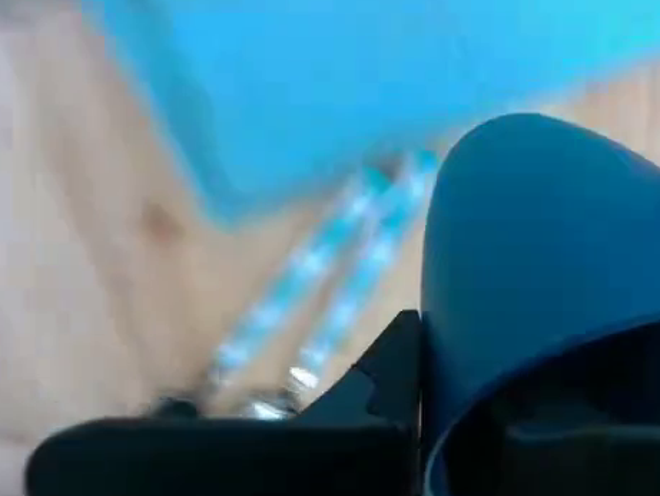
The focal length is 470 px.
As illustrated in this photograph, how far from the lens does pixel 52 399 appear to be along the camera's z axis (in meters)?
0.247

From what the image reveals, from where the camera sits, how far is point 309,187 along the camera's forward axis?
21.7 centimetres

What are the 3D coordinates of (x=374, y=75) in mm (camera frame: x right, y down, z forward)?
(20, -75, 202)

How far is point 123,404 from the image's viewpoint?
25.2 centimetres

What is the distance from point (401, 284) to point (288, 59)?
12.0 cm

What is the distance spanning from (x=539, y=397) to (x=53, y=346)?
23.9 cm

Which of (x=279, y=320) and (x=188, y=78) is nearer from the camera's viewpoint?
(x=188, y=78)

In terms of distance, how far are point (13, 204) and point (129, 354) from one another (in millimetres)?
85

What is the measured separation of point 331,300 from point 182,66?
0.126m

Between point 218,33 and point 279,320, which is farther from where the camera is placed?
point 279,320

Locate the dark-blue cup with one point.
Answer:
(594, 290)

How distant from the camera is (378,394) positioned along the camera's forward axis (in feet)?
0.209

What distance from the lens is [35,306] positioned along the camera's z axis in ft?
0.748

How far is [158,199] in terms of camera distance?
0.702ft

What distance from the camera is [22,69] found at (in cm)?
19.1

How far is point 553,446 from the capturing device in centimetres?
4.3

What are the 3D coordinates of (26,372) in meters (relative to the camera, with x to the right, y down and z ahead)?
(-0.146, 0.060, 0.240)
